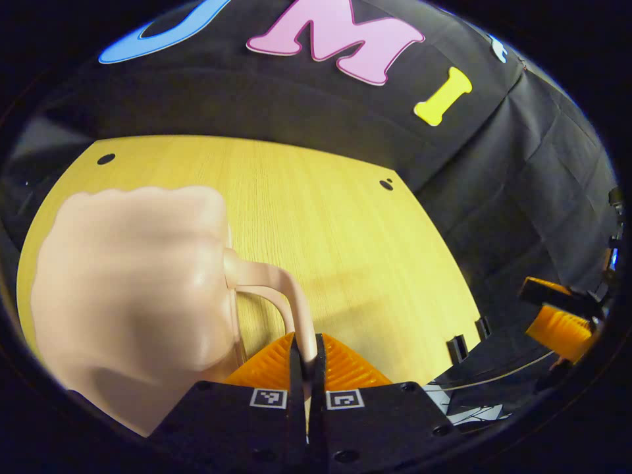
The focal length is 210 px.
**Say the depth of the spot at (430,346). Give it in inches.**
~13.3 inches.

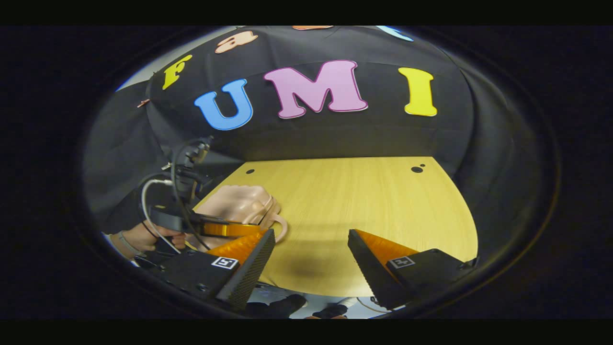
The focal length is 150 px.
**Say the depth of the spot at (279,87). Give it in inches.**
~17.7 inches.

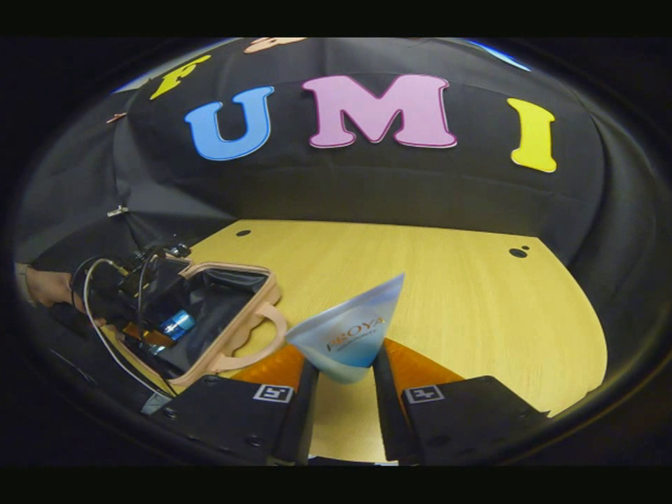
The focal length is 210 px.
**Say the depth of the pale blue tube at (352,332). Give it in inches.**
~3.9 inches.

